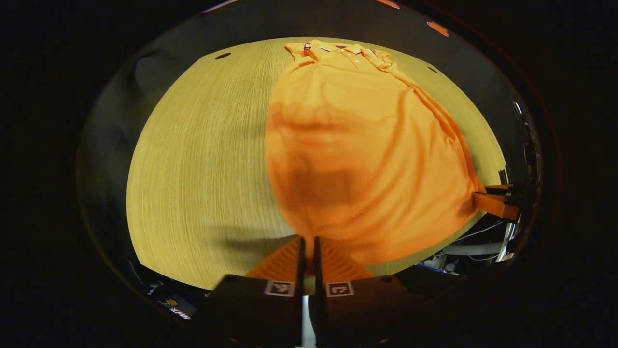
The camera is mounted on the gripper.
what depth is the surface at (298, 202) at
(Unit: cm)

The surface at (298, 202) sits 15.6 cm from the camera.

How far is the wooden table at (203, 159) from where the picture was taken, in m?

The wooden table at (203, 159) sits 0.167 m from the camera.

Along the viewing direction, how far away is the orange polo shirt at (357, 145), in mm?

From the lens, the orange polo shirt at (357, 145) is about 175 mm away.

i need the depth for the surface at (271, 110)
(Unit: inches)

The surface at (271, 110) is at a depth of 7.4 in.

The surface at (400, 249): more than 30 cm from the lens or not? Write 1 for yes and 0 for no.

0

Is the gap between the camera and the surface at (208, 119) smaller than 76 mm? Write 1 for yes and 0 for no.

0

